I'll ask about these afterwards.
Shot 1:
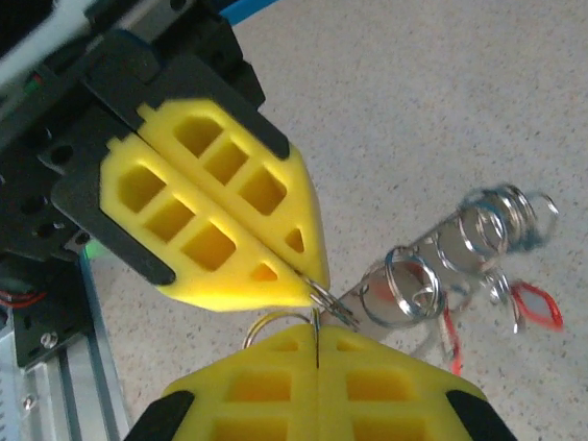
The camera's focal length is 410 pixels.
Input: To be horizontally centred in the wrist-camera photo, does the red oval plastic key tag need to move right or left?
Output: left
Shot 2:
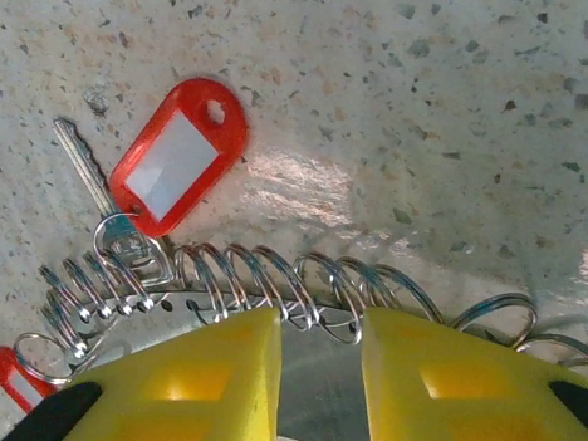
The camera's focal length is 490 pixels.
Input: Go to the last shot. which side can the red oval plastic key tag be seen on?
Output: left
